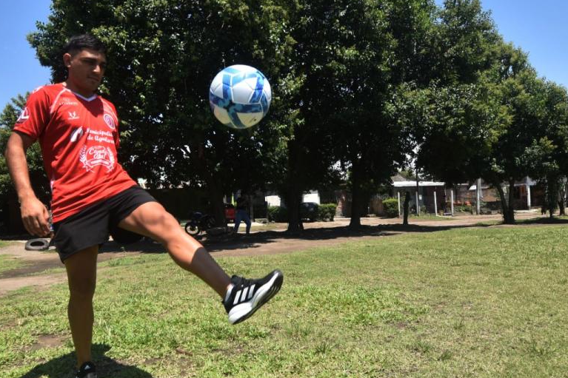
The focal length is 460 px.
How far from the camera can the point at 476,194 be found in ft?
144

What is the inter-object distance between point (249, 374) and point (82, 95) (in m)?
2.05

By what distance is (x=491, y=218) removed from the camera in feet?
106

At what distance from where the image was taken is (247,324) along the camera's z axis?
401cm

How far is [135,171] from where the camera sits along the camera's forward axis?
719 inches

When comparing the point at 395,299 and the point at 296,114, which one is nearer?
the point at 395,299

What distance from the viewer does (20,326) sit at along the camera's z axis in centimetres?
405

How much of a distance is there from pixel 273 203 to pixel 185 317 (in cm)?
3349

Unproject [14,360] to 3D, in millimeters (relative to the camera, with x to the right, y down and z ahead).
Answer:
(-1966, 1255, 3139)

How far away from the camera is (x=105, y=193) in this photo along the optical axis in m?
2.55

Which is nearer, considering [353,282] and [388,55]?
[353,282]

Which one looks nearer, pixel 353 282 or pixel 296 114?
pixel 353 282

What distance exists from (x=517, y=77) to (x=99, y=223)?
26.7 meters

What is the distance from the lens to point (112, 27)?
38.8ft

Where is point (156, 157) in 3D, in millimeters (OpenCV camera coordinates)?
(-5178, -1290, 18150)

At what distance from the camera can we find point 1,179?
21.9 meters

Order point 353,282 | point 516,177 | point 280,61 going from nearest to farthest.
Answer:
point 353,282 → point 280,61 → point 516,177

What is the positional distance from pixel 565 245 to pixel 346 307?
21.7ft

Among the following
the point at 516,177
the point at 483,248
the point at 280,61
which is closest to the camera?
the point at 483,248

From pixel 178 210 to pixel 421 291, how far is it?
25106mm

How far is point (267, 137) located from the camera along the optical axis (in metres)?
13.0

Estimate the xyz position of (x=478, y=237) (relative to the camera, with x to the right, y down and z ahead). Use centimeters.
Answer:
(482, 121, 1209)

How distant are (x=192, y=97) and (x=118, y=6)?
3.08 metres
